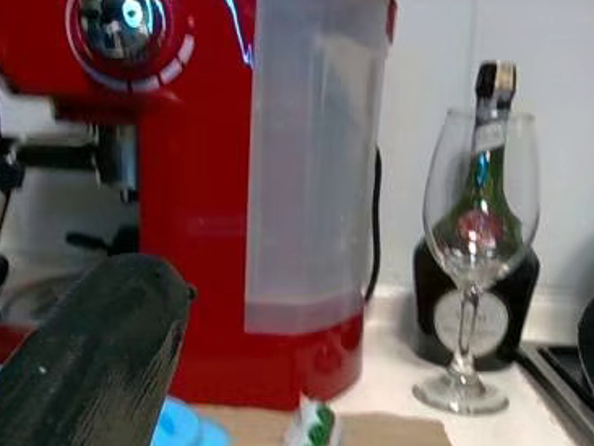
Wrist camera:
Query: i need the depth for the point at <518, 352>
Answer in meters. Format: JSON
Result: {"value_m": 0.523}
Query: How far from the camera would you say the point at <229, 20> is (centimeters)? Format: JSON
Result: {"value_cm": 37.7}
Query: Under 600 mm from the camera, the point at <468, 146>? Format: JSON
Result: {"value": true}
